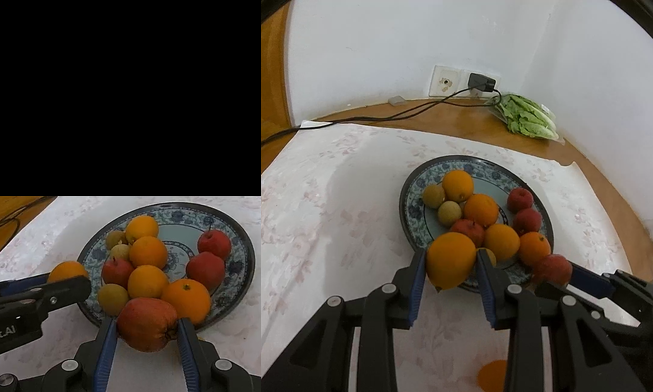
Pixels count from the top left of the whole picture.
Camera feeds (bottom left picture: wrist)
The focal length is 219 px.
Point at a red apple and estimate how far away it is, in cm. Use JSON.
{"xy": [148, 323], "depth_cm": 10.9}
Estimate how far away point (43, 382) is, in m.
0.07
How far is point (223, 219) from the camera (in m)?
0.22
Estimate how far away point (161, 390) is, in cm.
13.9
